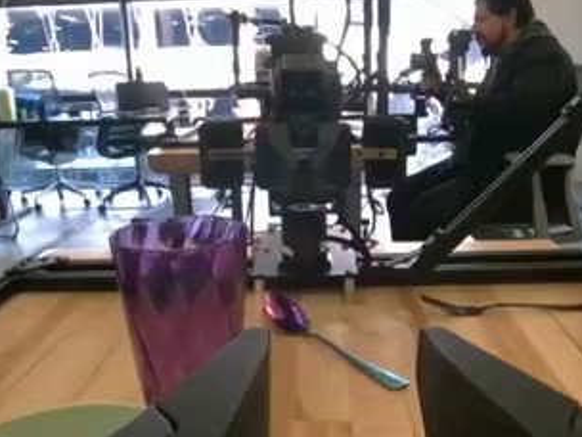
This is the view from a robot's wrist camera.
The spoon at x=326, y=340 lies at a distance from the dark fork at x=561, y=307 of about 0.9 feet.
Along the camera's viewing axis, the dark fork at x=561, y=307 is 2.2 feet out.
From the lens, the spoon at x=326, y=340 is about 2.0 feet away.
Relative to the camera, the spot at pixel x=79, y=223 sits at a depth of 15.0 feet.
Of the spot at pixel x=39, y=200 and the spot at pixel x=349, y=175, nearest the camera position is the spot at pixel x=349, y=175.
